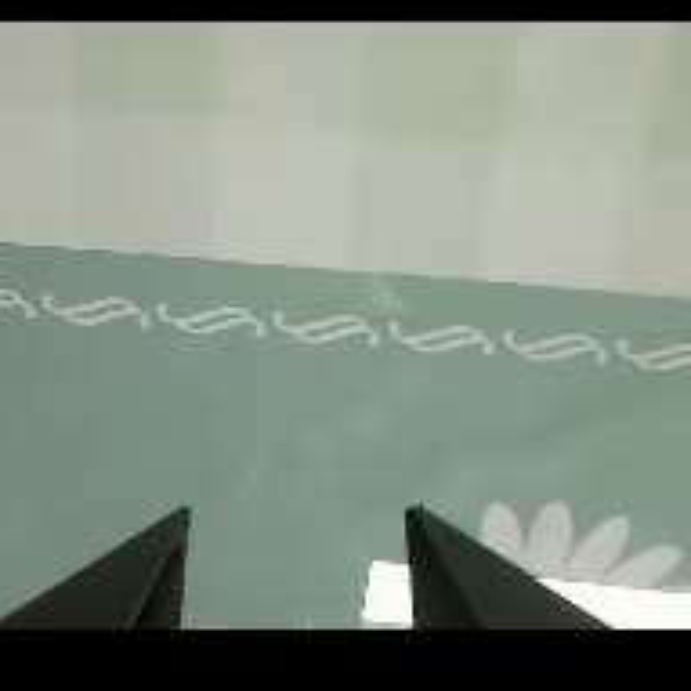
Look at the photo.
Prompt: Work out how far the spot at (x=92, y=522) is from the camera's viewpoint.
Response: 297 millimeters or so.

Prompt: Say which is nearer to the lens: the spot at (x=681, y=479) or the spot at (x=316, y=70).
Response: The spot at (x=316, y=70) sits closer.

Prompt: What depth does the camera see the spot at (x=59, y=573) at?
Response: Roughly 304 millimeters from the viewpoint.

Prompt: Give me the depth of the spot at (x=522, y=388).
Response: The depth is 290 millimeters.

Prompt: Tell me the distance from the camera to the spot at (x=70, y=595).
Response: Roughly 139 millimeters.

Prompt: How far off is the spot at (x=12, y=81) from whoever took this picture?
Response: 244 millimeters, roughly.

